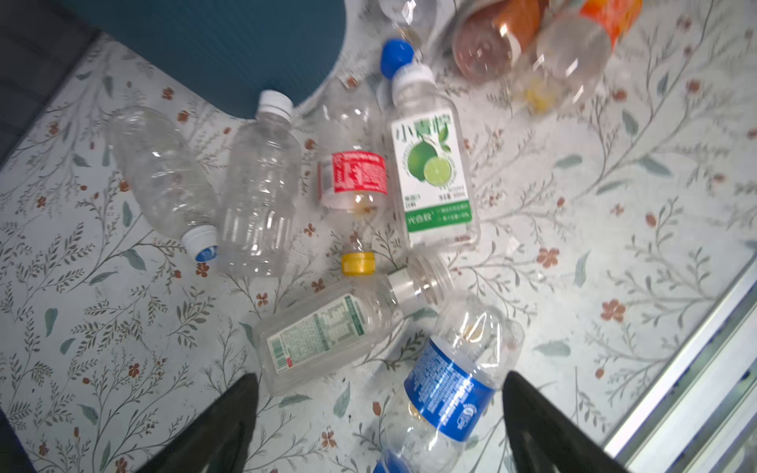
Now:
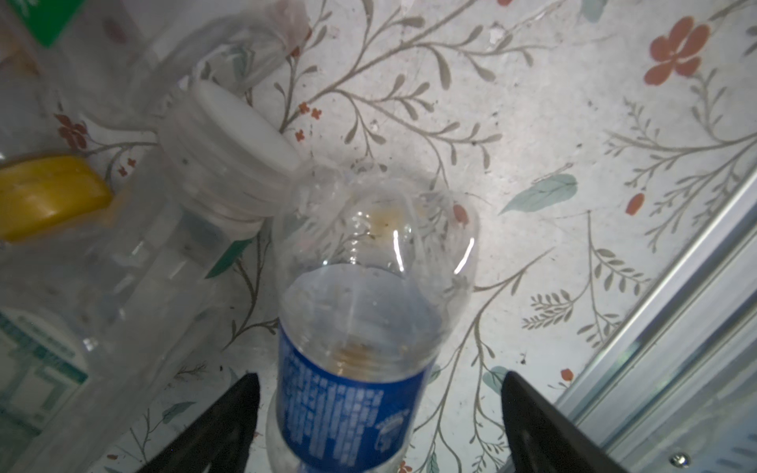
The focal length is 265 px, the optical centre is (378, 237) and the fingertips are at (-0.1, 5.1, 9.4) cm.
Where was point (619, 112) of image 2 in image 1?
[590, 325]
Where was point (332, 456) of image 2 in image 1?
[438, 413]
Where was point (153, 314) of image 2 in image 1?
[389, 322]
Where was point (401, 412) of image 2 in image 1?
[474, 407]
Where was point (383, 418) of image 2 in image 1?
[467, 403]
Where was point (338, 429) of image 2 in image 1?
[448, 396]
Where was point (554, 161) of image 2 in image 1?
[560, 335]
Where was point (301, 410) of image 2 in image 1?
[432, 383]
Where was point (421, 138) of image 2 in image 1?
[501, 300]
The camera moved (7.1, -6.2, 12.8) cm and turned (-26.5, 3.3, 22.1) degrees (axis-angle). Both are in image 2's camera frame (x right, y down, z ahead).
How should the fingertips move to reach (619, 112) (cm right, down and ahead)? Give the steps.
Match in image 1: (590, 325)
Lens distortion: small
Without the rotation = (590, 325) rotated by (26.5, -3.3, -22.1) degrees = (565, 120)
Parallax in x = 565 − 619 = -54 px
Pixels from centre = 565 − 378 = 187 px
Depth = (focal length × move right − pixels from centre × move ahead) / parallax = (265 × 7.1 − 187 × 12.8) / (-54) = (1881.5 − 2393.6) / (-54) = -512.1 / (-54) = 9.5 cm
Right of the camera ≈ 8.7 cm
Down from the camera ≈ -4.2 cm
Offset = (right, down, depth) − fingertips = (8.7, -4.2, 9.5) − (-0.1, 5.1, 9.4) = (8.8, -9.3, 0.1) cm
Between the fingers? no
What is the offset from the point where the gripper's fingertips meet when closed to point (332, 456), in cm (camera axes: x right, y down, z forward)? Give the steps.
Match in image 1: (438, 413)
Lens distortion: small
Without the rotation = (438, 413) rotated by (26.5, -3.3, -22.1) degrees = (445, 246)
Parallax in y = 246 − 456 = -210 px
Pixels from centre = 246 − 237 = 9 px
Depth = (focal length × move down − pixels from centre × move ahead) / parallax = (265 × (-6.2) − 9 × 12.8) / (-210) = (-1643 − 115.2) / (-210) = -1758.2 / (-210) = 8.4 cm
Right of the camera ≈ -1.5 cm
Down from the camera ≈ 6.5 cm
Offset = (right, down, depth) − fingertips = (-1.5, 6.5, 8.4) − (-0.1, 5.1, 9.4) = (-1.4, 1.4, -1.0) cm
Between the fingers? yes
